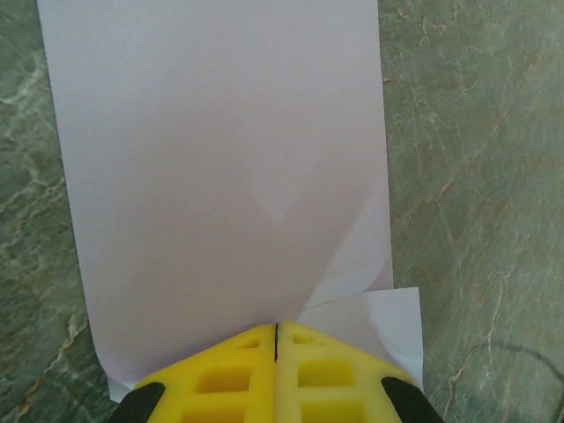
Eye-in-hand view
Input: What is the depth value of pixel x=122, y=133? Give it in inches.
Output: 2.7 in
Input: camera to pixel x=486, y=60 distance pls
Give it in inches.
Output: 7.2 in
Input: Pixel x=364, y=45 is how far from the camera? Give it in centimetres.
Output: 11.7 cm
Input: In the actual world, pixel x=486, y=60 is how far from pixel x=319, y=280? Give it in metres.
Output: 0.163 m
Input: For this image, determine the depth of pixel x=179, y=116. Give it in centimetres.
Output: 7.6 cm
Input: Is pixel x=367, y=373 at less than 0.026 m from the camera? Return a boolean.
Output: false
